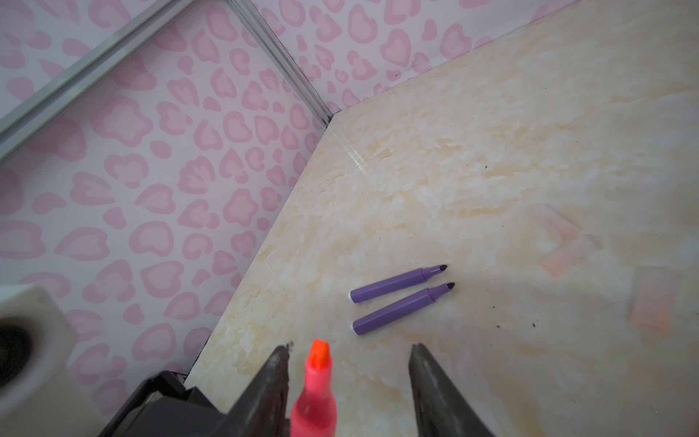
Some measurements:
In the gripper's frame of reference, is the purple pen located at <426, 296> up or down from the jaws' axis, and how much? 8.8 cm down
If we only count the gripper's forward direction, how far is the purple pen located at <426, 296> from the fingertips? 12.5 cm
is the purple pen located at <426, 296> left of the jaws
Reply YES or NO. NO
